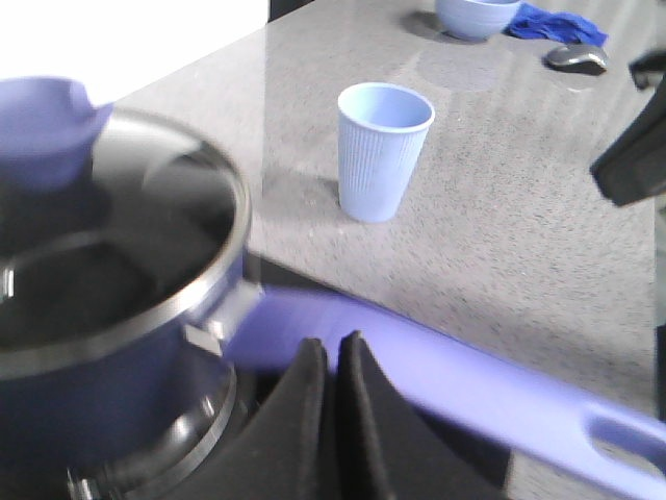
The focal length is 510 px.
The nearer to the camera, of the point at 408,422 and the point at 232,184, is the point at 408,422.
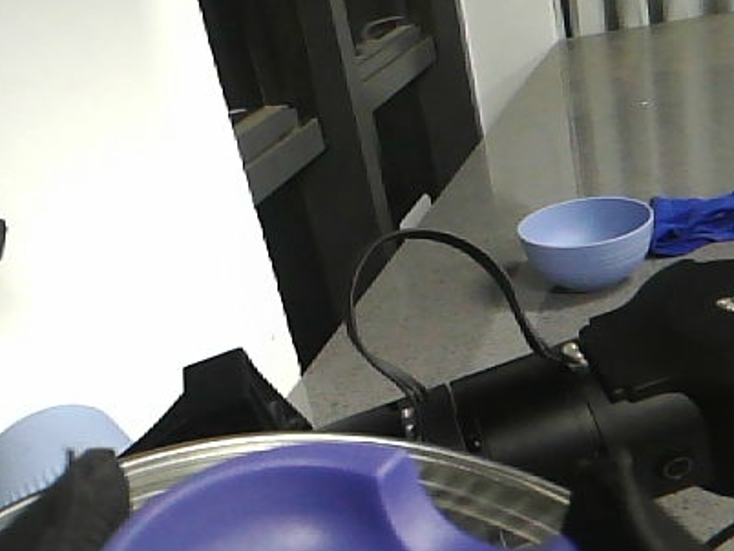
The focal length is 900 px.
The nearer to the camera, of the point at 681,252 and the point at 714,351, is the point at 714,351.
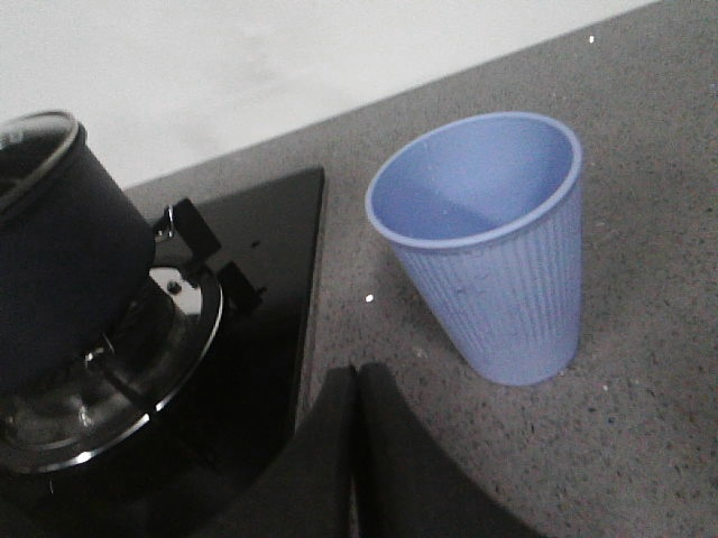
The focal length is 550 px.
The nearer to the camera, of the point at 580,163 and the point at 341,166, is the point at 580,163.
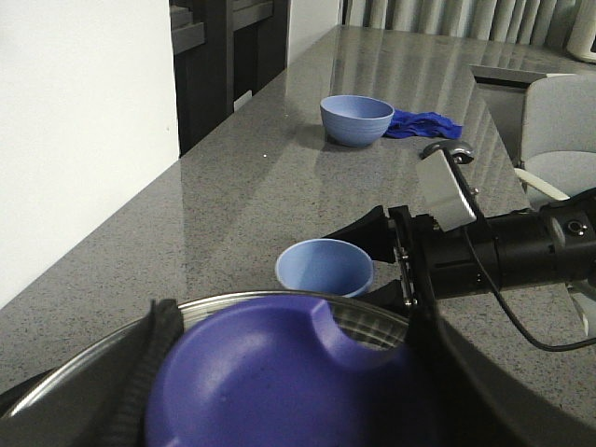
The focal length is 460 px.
The nearer to the camera, of the point at 346,96 and the point at 280,97, is the point at 346,96.
